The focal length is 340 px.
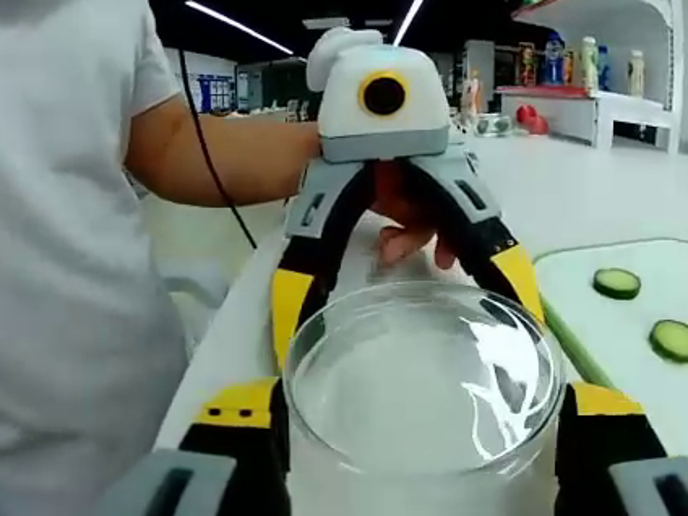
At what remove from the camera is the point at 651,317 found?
0.434 feet

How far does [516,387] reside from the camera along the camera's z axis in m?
0.108

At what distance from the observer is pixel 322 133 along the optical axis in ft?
0.607

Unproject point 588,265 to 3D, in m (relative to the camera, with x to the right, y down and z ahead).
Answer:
(0.166, 0.009, 0.195)

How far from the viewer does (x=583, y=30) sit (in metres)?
0.889

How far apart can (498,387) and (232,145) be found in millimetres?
283

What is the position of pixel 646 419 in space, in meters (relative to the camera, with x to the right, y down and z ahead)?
(0.077, 0.048, 0.059)

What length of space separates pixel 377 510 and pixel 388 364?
0.200 ft

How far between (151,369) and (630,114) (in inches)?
44.32

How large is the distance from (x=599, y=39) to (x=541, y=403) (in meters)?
1.431

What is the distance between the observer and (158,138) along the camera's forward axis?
0.986 ft

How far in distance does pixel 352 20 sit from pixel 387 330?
20.642 ft

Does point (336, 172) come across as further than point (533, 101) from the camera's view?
No

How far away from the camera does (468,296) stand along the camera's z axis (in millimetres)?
142

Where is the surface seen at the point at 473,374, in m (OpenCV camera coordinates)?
(0.048, 0.046, 0.122)

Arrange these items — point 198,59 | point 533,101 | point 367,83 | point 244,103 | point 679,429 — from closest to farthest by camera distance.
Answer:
point 679,429, point 367,83, point 533,101, point 198,59, point 244,103

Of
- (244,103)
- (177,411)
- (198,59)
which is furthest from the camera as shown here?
(244,103)

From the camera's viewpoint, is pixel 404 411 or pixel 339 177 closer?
pixel 404 411

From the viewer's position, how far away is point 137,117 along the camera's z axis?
28.6 cm

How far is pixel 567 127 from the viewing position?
81.8 centimetres

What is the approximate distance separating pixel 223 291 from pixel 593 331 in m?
0.459

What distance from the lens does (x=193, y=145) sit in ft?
0.997

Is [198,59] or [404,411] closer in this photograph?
[404,411]
